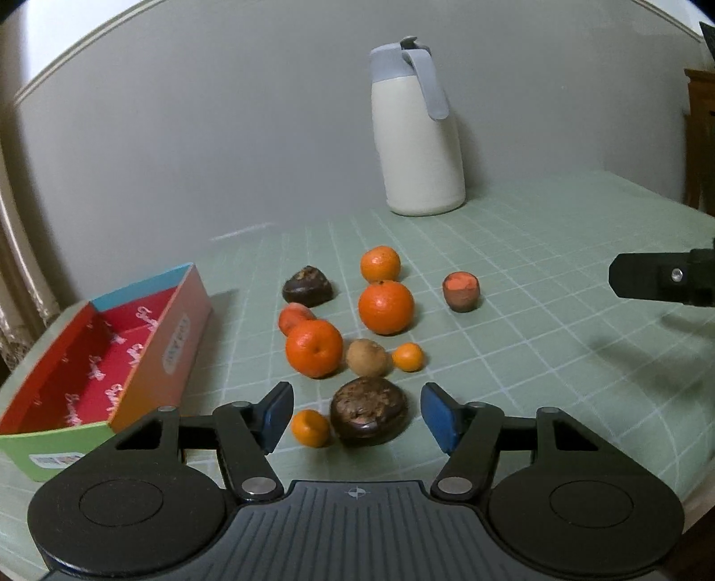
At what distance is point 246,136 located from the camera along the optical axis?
0.492 metres

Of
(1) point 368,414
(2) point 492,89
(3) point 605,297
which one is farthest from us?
(2) point 492,89

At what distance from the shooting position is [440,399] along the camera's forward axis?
0.376 feet

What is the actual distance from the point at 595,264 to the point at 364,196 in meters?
0.402

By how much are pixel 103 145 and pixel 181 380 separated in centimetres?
54.6

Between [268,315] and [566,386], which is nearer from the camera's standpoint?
[566,386]

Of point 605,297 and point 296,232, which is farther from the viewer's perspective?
point 296,232

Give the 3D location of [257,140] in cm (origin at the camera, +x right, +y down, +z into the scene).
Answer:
(-16.8, -28.4, 49.9)

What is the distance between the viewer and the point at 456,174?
44.6 centimetres

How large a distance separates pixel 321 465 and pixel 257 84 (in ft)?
1.832

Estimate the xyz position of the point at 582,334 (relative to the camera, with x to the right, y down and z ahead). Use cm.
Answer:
(16.1, 1.9, 19.8)

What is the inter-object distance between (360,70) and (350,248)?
32.6 cm

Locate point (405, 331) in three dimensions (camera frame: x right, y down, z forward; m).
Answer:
(0.037, 0.018, 0.250)

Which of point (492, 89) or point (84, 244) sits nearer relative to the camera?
point (492, 89)

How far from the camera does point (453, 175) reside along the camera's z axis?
44.2 cm

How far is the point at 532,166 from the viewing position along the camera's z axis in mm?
564

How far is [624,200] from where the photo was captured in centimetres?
39.8

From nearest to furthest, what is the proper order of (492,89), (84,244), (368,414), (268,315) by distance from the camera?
(368,414) < (268,315) < (492,89) < (84,244)

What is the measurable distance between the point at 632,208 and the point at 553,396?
42.7 cm

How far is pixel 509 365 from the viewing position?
0.196 m

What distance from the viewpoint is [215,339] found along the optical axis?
0.297 m

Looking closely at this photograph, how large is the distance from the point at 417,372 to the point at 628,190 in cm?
58.4

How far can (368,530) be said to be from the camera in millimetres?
49
